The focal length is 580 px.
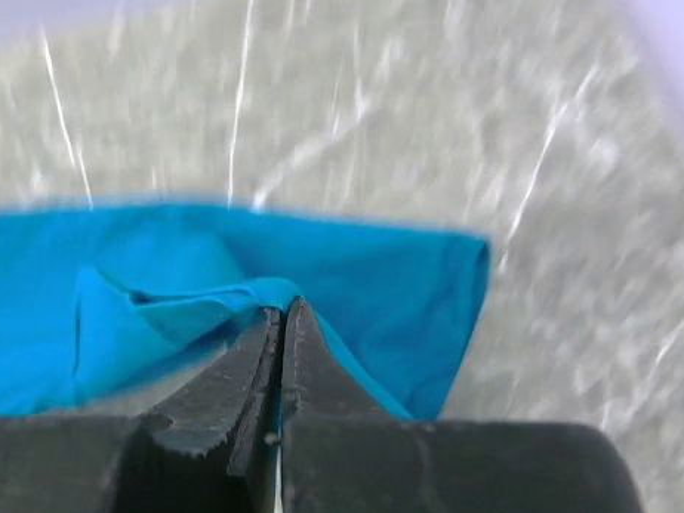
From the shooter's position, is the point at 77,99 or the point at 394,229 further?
the point at 77,99

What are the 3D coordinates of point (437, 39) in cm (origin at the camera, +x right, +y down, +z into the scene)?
(9.3, -21.4, 57.1)

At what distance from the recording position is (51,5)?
1.939 ft

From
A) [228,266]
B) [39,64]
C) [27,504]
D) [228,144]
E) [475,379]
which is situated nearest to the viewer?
[27,504]

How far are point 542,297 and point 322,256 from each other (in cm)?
18.0

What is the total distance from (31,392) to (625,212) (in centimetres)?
50.2

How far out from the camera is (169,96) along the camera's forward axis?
0.570 metres

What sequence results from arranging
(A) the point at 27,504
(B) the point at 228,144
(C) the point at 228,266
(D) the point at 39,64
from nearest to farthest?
(A) the point at 27,504
(C) the point at 228,266
(B) the point at 228,144
(D) the point at 39,64

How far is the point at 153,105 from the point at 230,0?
148 mm

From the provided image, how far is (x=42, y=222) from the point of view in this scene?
51.9 cm

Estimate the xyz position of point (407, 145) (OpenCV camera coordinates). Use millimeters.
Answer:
(59, -101, 530)

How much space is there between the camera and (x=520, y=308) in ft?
1.539

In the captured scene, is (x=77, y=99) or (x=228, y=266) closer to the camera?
(x=228, y=266)

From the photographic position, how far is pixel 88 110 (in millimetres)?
571

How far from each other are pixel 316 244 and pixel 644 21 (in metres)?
0.382

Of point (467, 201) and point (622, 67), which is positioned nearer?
point (467, 201)

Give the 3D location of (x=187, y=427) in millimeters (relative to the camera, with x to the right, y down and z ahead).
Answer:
(-20, 22, 72)

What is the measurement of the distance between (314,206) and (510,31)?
10.31 inches

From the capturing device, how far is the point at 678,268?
473 millimetres

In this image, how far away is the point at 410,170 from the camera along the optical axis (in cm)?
52.0

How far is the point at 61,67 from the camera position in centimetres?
59.4

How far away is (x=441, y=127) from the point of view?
0.534 metres

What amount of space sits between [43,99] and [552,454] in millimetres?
659
